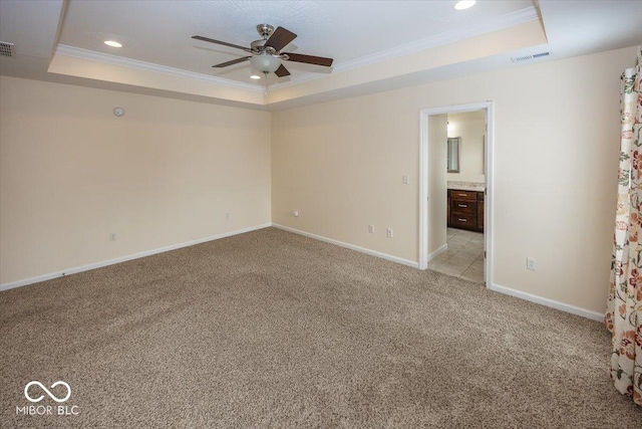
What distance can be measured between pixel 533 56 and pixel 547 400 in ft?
9.26

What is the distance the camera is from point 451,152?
22.1 feet

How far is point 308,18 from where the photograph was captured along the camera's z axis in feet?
9.05

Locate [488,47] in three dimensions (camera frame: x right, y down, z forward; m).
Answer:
(1.56, -1.56, 2.85)

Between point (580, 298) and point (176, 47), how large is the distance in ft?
16.2

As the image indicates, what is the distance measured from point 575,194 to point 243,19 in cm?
350

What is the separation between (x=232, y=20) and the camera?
2781 mm

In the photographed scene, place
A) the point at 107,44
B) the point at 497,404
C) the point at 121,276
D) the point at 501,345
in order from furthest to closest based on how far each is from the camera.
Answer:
1. the point at 121,276
2. the point at 107,44
3. the point at 501,345
4. the point at 497,404

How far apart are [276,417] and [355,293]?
1.81 metres

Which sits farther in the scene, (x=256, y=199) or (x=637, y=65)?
(x=256, y=199)

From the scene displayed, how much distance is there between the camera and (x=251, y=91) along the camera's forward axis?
5.25m

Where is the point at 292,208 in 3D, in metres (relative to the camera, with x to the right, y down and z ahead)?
(-0.57, -0.12, 6.08)

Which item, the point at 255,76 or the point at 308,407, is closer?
the point at 308,407

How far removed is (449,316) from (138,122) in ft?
16.0

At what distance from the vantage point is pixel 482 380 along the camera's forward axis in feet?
6.76

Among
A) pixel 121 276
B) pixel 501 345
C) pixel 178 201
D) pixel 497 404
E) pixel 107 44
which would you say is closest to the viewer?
pixel 497 404

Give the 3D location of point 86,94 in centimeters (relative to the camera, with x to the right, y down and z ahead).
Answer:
(-311, -158, 404)

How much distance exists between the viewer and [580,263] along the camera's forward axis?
2920 millimetres

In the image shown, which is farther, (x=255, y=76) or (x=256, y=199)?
(x=256, y=199)

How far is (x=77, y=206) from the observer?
410 centimetres

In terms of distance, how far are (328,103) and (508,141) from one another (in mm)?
2806

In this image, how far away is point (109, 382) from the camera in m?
2.07

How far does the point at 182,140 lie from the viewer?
16.6 feet
